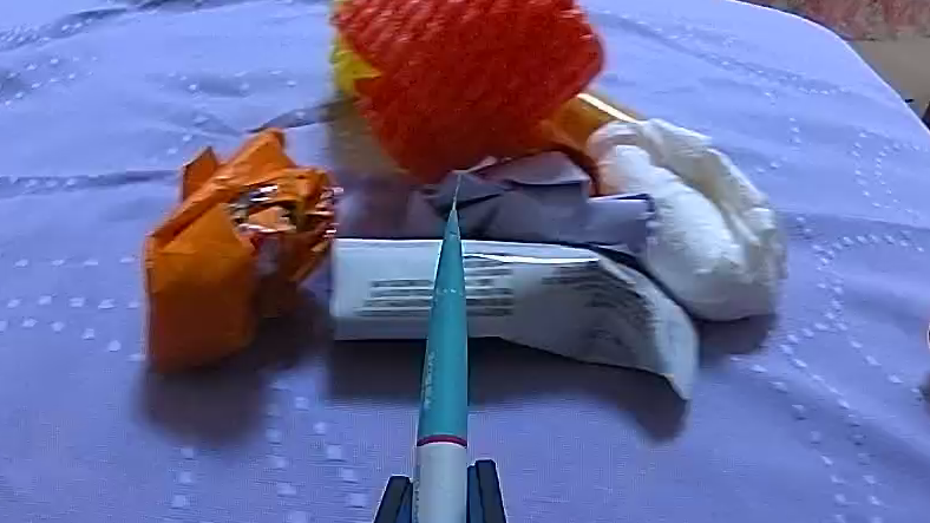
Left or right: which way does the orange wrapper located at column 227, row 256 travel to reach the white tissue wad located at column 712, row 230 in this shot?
right
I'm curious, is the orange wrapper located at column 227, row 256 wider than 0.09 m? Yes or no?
no
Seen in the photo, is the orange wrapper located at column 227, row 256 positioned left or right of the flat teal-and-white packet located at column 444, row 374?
left
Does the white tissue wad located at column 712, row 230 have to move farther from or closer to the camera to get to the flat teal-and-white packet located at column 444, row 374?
closer
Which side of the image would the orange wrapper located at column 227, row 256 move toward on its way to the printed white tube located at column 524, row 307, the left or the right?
right
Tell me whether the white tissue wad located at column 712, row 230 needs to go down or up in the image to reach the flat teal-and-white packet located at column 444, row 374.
down
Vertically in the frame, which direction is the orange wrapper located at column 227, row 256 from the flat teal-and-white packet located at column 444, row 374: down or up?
up
